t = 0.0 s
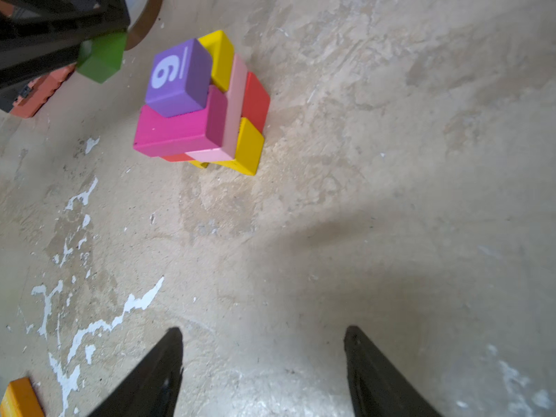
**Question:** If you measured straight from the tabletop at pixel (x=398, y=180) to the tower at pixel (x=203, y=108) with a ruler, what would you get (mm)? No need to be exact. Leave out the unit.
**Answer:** 111

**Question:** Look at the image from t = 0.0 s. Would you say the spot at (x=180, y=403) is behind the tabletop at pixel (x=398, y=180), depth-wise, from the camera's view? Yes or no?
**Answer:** yes

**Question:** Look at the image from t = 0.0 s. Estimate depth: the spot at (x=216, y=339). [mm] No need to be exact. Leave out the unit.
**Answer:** 157

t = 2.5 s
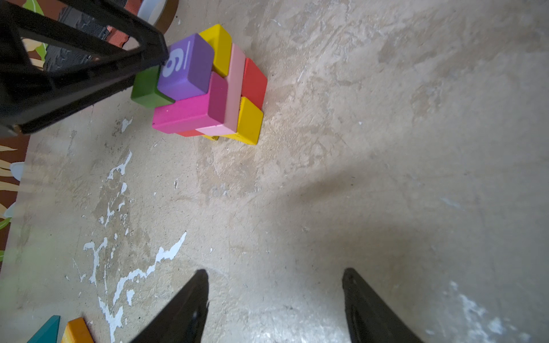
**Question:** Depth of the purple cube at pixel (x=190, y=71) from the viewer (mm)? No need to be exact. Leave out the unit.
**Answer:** 110

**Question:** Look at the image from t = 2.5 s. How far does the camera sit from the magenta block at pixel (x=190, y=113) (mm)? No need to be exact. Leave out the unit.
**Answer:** 125

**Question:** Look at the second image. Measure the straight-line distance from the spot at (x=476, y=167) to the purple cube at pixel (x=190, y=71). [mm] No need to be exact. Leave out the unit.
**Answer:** 161

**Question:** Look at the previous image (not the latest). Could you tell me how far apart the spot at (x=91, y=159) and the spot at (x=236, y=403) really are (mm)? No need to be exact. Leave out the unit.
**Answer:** 299

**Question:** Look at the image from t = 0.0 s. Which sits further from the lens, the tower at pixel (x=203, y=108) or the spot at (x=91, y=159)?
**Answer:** spot at (x=91, y=159)

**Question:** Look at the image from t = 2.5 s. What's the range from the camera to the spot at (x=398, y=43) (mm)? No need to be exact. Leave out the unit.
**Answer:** 129

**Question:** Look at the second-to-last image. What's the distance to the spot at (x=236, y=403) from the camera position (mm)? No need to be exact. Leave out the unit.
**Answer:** 143

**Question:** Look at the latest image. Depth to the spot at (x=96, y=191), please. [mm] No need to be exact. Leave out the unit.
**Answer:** 305

